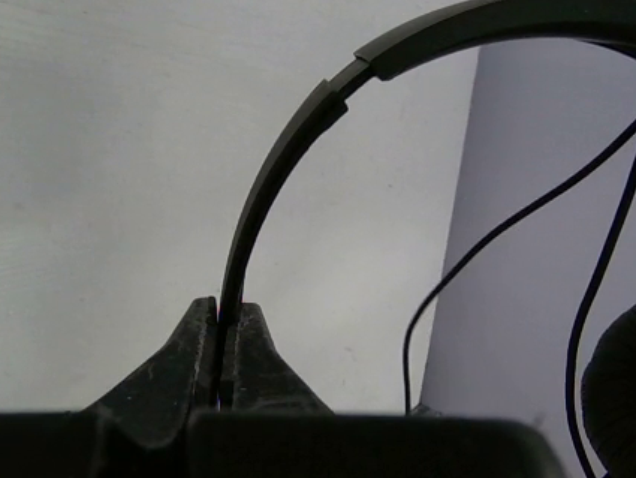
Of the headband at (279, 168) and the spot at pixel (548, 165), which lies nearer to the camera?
the headband at (279, 168)
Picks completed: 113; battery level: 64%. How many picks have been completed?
113 picks
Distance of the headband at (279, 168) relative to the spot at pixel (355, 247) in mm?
435 mm
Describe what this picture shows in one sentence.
A dark gripper holds the curved band of a black headset, with black cables hanging beside it and pale, plain surfaces behind.
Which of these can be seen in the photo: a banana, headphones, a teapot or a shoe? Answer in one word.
Headphones
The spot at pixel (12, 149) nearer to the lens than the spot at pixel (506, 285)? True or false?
true
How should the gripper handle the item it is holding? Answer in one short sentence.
Grip the band gently and keep the loose cables from snagging.
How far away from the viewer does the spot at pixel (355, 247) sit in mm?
550 mm
